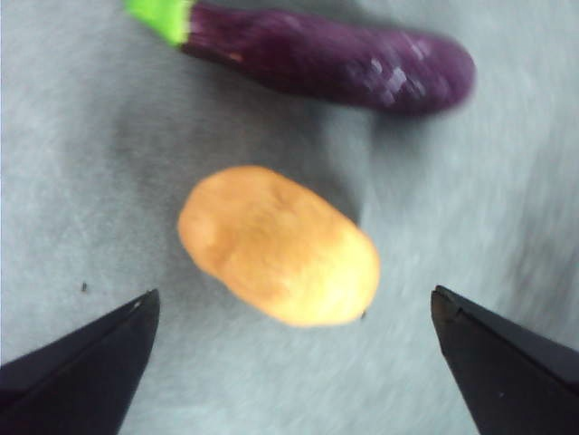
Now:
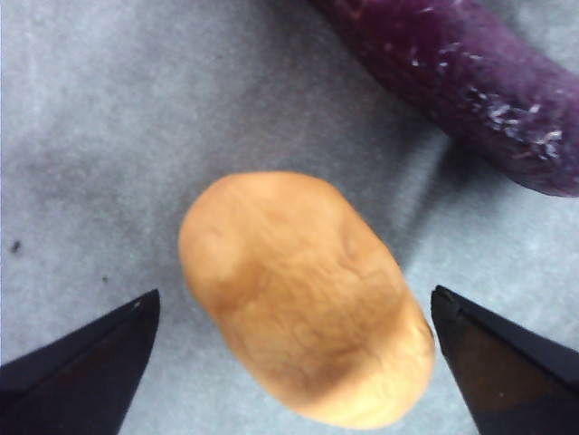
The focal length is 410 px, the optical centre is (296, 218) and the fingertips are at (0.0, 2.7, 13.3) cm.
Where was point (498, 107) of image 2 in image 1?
[352, 70]
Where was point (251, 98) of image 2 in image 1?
[199, 135]
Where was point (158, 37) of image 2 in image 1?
[125, 121]
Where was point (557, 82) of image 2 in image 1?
[380, 38]
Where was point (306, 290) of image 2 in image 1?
[262, 233]
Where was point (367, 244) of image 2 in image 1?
[294, 192]
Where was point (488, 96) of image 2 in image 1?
[341, 67]
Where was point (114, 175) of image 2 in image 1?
[130, 218]
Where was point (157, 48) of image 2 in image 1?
[127, 128]
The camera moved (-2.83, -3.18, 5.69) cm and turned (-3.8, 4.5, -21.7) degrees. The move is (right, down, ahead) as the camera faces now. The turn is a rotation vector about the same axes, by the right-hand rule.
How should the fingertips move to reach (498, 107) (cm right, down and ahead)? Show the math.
Match in image 1: (352, 70)
Lens distortion: small
Without the rotation = (352, 70) rotated by (3.8, -4.5, 21.7) degrees = (377, 67)
Parallax in x = 377 − 498 = -121 px
Pixels from centre = 377 − 296 = 81 px
Depth = (focal length × move right − pixels from centre × move ahead) / parallax = (410 × (-2.83) − 81 × 5.69) / (-121) = (-1160.3 − 460.89) / (-121) = -1621.19 / (-121) = 13.4 cm
Right of the camera = (x − centre x) × depth / focal length = (498 − 296) × 13.4 / 410 = 6.6 cm
Down from the camera = (y − centre y) × depth / focal length = (107 − 218) × 13.4 / 410 = -3.6 cm
Offset = (right, down, depth) − fingertips = (6.6, -3.6, 13.4) − (0.0, 2.7, 13.3) = (6.6, -6.3, 0.1) cm
Between the fingers? no
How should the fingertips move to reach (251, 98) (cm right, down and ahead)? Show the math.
Match in image 1: (199, 135)
Lens distortion: small
Without the rotation = (199, 135) rotated by (3.8, -4.5, 21.7) degrees = (207, 68)
Parallax in x = 207 − 251 = -44 px
Pixels from centre = 207 − 296 = -89 px
Depth = (focal length × move right − pixels from centre × move ahead) / parallax = (410 × (-2.83) − (-89) × 5.69) / (-44) = (-1160.3 − (-506.41)) / (-44) = -653.89 / (-44) = 14.9 cm
Right of the camera = (x − centre x) × depth / focal length = (251 − 296) × 14.9 / 410 = -1.6 cm
Down from the camera = (y − centre y) × depth / focal length = (98 − 218) × 14.9 / 410 = -4.4 cm
Offset = (right, down, depth) − fingertips = (-1.6, -4.4, 14.9) − (0.0, 2.7, 13.3) = (-1.6, -7.1, 1.6) cm
Between the fingers? no
